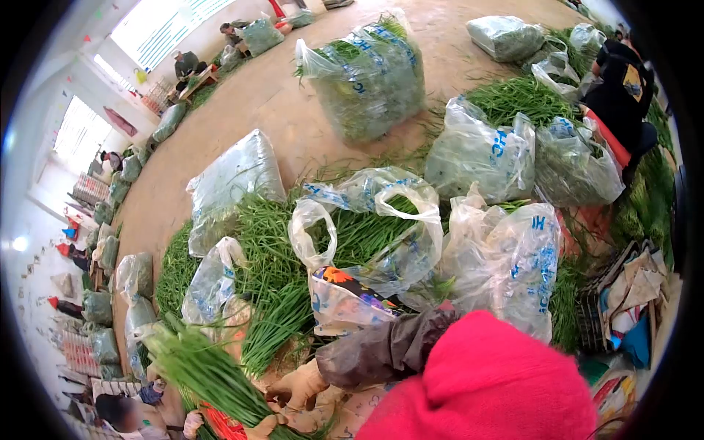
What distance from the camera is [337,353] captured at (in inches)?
12.90

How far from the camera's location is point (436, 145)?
904 millimetres

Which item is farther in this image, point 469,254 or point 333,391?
point 469,254

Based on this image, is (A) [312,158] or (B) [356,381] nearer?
(B) [356,381]

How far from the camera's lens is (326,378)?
310mm

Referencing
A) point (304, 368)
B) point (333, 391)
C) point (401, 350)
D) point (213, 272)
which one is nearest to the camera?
point (401, 350)

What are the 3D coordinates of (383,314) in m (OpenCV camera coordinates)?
(0.082, 0.199, 0.454)

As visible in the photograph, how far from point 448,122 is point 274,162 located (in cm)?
89.4

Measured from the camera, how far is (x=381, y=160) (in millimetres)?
1163

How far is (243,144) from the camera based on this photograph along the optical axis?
1143 millimetres

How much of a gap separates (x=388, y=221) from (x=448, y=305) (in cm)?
41.3

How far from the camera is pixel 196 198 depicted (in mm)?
1092

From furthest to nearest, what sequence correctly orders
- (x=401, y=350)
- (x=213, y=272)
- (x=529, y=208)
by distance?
1. (x=213, y=272)
2. (x=529, y=208)
3. (x=401, y=350)

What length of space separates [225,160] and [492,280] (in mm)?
1389

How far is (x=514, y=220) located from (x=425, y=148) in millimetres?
671

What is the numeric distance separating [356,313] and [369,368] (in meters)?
0.166

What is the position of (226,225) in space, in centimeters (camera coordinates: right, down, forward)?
(-60.7, 1.7, 102.9)

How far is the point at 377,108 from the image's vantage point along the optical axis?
0.984 meters

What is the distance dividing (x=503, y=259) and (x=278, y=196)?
98.9cm

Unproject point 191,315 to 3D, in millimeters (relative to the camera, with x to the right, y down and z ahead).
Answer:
(-759, 457, 848)

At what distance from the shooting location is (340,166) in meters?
1.213

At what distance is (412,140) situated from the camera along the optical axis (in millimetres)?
1151
